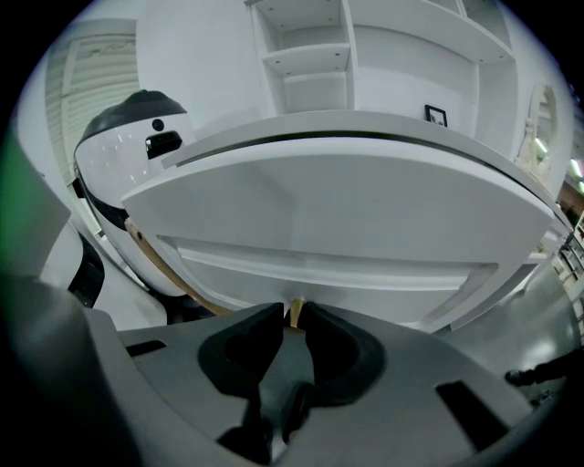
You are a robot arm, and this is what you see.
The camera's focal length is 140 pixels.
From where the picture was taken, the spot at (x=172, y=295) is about 50 cm away.
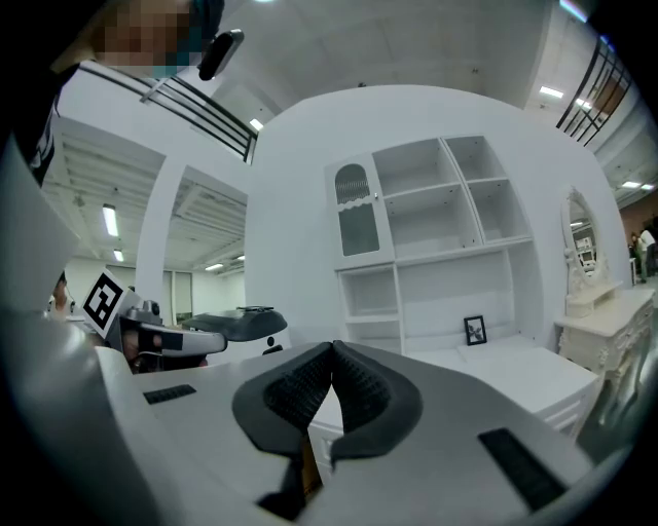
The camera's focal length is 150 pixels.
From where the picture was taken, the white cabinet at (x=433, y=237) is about 85 cm away.
